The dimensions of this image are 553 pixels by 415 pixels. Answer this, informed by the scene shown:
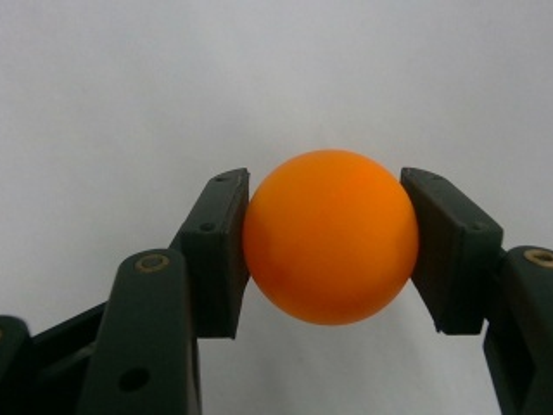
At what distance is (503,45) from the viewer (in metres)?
0.14

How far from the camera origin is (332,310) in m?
0.09

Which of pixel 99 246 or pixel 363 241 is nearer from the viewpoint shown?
pixel 363 241

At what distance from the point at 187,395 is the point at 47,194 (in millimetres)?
149

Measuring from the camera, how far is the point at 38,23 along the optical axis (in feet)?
0.53

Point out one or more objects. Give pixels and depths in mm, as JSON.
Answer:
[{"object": "orange ball", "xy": [329, 249], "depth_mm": 83}]

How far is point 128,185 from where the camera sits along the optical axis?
0.533 feet

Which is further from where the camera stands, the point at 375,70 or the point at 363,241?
the point at 375,70

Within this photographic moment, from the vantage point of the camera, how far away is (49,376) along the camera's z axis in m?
0.07

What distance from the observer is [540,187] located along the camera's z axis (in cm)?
14.6

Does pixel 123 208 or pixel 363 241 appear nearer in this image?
pixel 363 241

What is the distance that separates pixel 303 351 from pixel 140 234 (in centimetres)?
8.5

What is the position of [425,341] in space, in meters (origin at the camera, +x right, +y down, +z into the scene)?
(0.063, 0.056, 0.154)

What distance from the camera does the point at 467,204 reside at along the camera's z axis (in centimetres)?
8.2

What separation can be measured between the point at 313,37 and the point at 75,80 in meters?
0.10

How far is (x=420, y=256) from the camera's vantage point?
0.09 meters

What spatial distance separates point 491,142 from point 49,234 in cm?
19.0

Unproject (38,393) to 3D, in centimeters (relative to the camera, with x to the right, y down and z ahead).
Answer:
(-3.8, 3.0, 6.3)
